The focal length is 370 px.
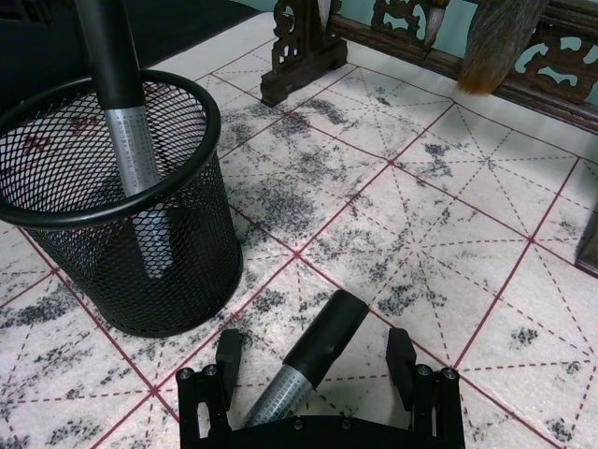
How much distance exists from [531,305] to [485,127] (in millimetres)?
153

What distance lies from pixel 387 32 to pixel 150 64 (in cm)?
23.2

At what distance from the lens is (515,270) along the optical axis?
0.678 ft

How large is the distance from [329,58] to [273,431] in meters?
0.31

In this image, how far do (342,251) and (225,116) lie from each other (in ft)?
0.53

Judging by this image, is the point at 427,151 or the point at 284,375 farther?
the point at 427,151

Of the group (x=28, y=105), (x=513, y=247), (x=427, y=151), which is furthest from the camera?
(x=427, y=151)

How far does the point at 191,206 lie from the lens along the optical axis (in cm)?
13.9

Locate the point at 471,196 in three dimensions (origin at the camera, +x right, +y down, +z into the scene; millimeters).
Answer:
(115, -18, 241)

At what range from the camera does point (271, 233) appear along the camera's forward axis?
0.746 feet

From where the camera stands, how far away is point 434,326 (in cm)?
18.8

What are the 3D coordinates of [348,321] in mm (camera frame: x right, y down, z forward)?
(25, 46, 175)

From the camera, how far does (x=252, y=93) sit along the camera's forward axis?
32.3cm

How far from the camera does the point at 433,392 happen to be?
0.435ft

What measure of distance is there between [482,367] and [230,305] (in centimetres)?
12.9

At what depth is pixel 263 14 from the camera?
423 millimetres

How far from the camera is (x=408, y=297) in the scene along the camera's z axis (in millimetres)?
198

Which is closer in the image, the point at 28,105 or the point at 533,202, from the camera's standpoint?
the point at 28,105

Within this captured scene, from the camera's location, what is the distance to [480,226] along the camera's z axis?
0.743ft

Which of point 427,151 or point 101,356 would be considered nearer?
point 101,356

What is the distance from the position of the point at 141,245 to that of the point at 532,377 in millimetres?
183

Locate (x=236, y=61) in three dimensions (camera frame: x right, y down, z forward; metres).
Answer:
(-0.059, -0.160, 0.358)

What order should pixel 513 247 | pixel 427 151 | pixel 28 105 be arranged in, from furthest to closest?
1. pixel 427 151
2. pixel 513 247
3. pixel 28 105
